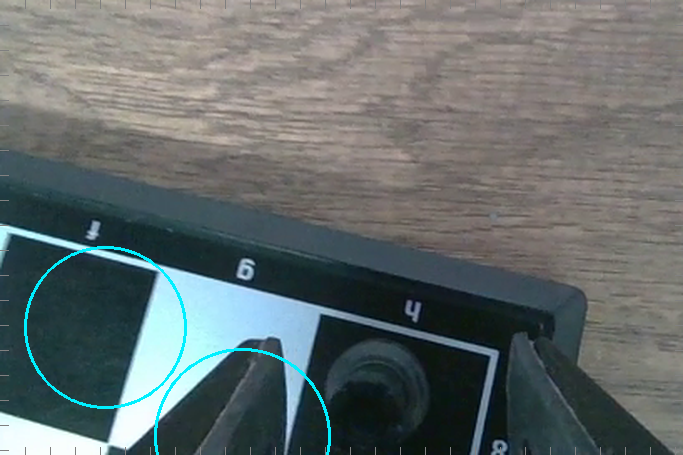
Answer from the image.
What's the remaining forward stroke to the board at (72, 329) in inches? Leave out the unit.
0.9
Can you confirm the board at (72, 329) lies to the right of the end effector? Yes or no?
no
